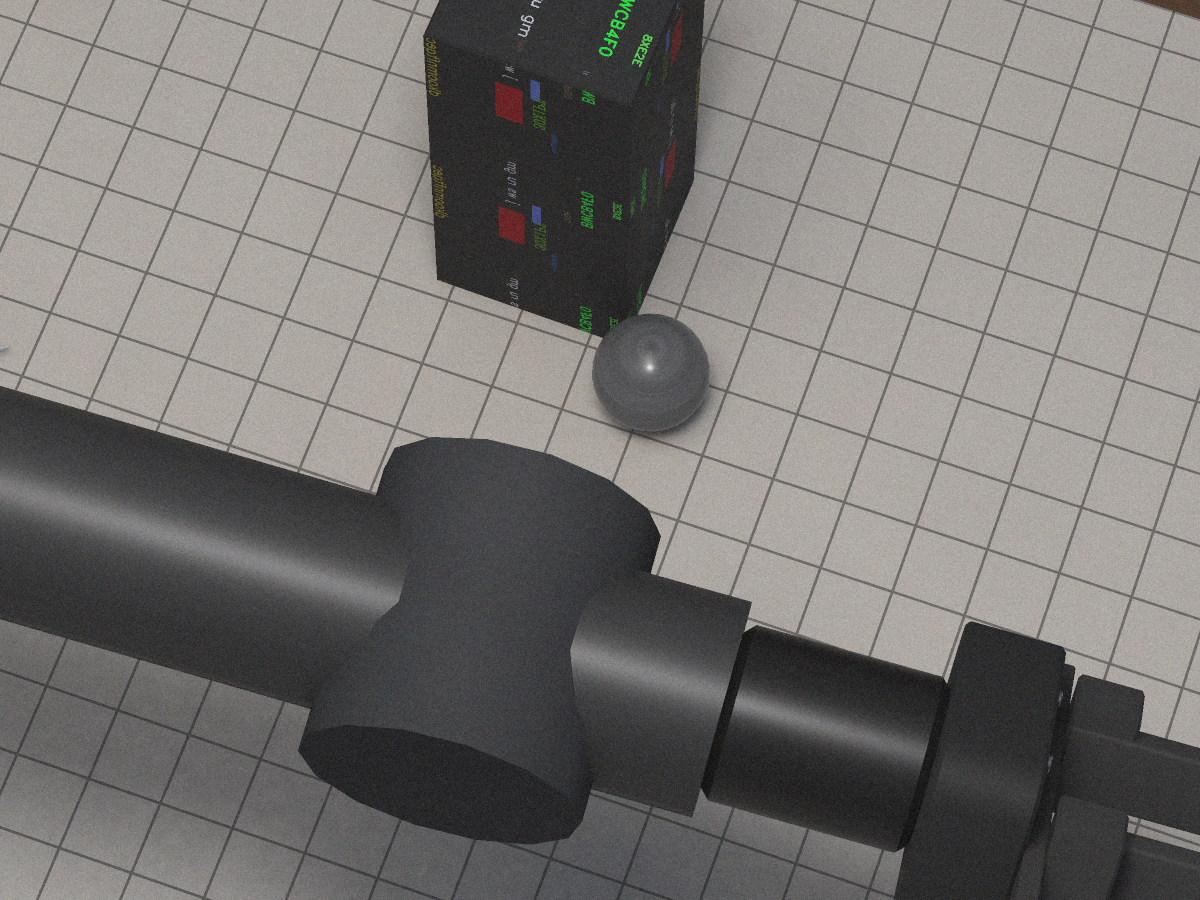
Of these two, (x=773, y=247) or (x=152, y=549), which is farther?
(x=773, y=247)

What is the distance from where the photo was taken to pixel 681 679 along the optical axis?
1.229 m

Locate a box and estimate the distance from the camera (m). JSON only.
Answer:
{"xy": [561, 148], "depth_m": 1.428}

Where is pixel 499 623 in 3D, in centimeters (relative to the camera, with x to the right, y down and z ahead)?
(-2.7, 4.7, 122.2)

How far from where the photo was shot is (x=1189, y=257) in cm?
156.2

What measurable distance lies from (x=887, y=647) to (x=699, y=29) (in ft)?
0.709

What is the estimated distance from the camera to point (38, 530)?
122.7cm

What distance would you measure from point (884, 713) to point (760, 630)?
44 mm

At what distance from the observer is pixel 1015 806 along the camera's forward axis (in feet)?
3.965

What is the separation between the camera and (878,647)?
1.504 metres

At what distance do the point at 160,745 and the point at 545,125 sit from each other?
247 mm

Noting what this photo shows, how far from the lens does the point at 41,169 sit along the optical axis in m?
1.572

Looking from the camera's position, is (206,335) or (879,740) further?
(206,335)

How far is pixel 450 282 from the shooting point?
1553mm

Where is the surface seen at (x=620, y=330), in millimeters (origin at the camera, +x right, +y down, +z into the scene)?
(7, -40, 1511)

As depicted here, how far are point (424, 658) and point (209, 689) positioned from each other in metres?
0.290

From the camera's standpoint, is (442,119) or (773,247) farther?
(773,247)

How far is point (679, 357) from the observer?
4.935 feet
